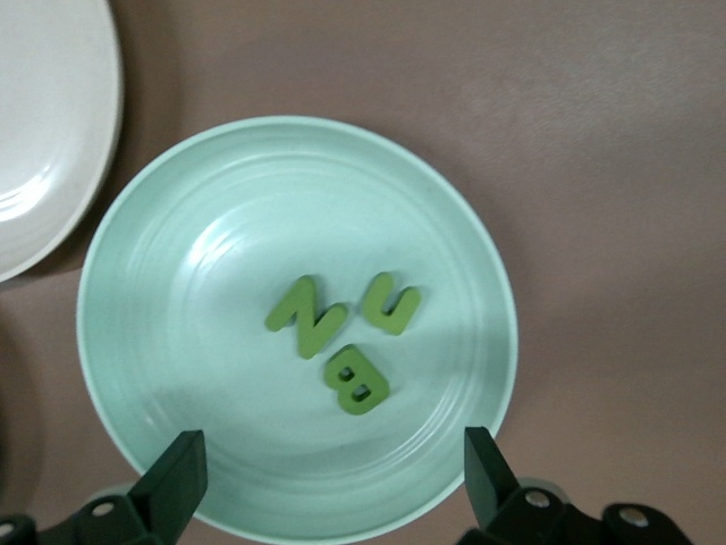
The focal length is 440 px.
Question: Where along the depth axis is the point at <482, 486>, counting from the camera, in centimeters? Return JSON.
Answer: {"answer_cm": 12.5}

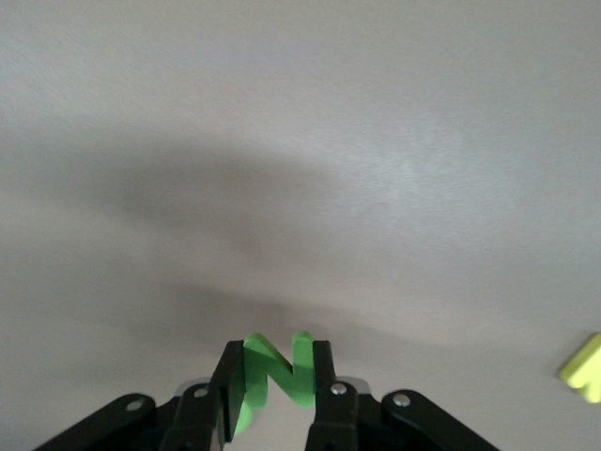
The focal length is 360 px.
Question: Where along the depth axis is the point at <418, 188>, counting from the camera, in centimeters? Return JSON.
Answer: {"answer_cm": 18.4}

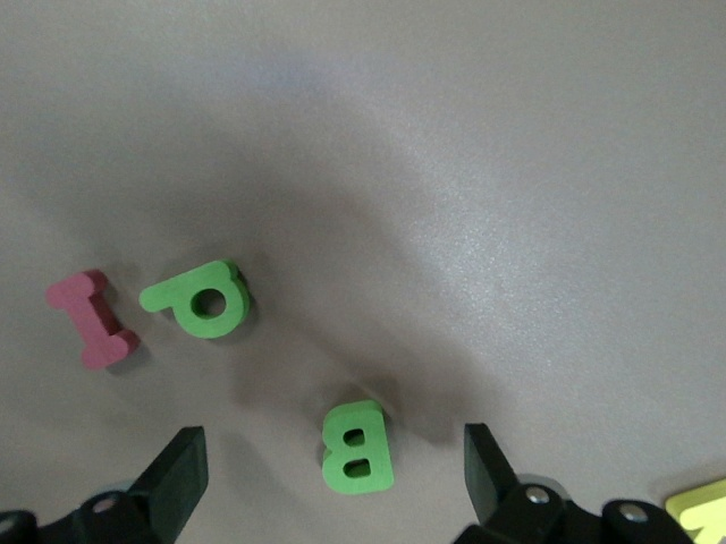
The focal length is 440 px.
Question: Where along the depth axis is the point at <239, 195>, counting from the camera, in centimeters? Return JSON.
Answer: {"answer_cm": 14.8}

